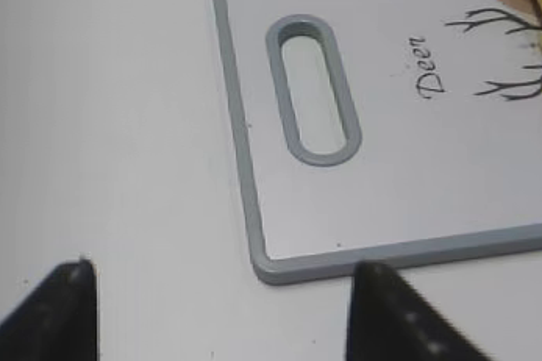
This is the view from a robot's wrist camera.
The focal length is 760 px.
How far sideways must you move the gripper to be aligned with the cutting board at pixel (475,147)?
Estimate: 13.2 centimetres right.
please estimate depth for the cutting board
Estimated at 39.1 centimetres.
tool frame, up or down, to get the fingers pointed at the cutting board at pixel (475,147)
Shift down.
